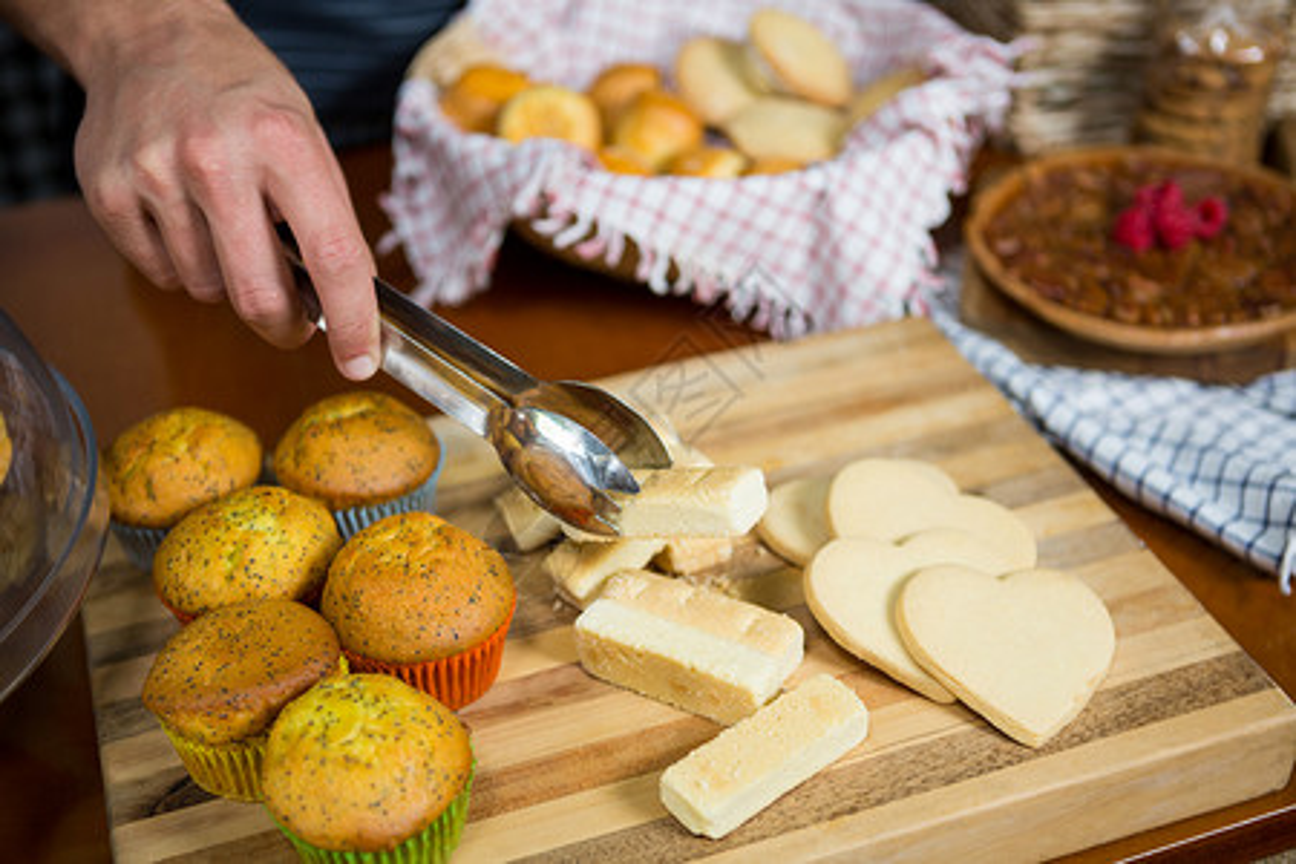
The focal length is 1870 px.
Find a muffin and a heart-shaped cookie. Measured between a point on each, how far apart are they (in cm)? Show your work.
Muffin: pixel (237, 686), depth ~ 56.3 cm
Heart-shaped cookie: pixel (1009, 643), depth ~ 60.8 cm
Gap across the image ~ 24.2 cm
Depth gap = 60.8 - 56.3 = 4.5 cm
Straight-line distance = sqrt(gap across the image**2 + depth gap**2) = sqrt(24.2**2 + 4.5**2) = 24.6 cm
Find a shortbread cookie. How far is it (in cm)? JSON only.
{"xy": [686, 646], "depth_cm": 60.4}
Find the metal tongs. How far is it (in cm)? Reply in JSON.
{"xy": [514, 410], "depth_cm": 62.3}
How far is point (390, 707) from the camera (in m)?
0.55
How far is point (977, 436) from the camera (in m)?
0.73
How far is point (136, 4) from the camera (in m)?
0.66
